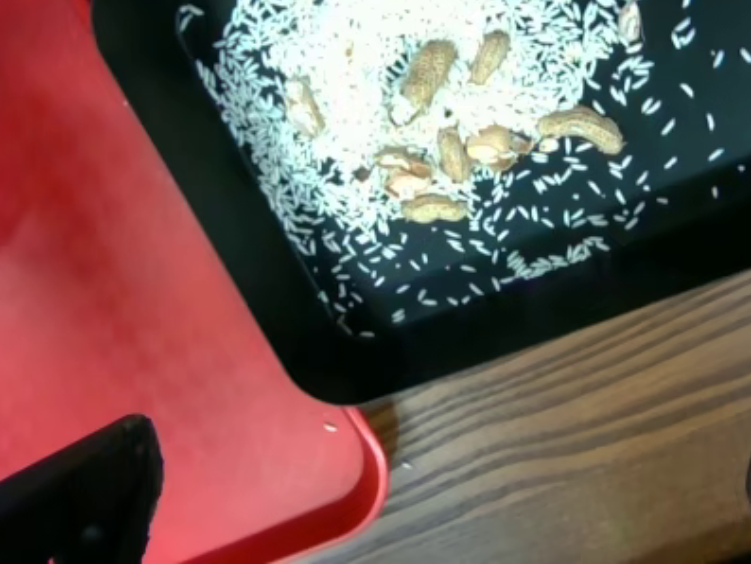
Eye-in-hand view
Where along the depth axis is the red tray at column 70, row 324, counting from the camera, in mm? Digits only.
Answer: 295
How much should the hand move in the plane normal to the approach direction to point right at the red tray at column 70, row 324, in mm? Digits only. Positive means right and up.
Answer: -187, -97
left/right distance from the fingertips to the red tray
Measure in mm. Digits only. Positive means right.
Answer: -187
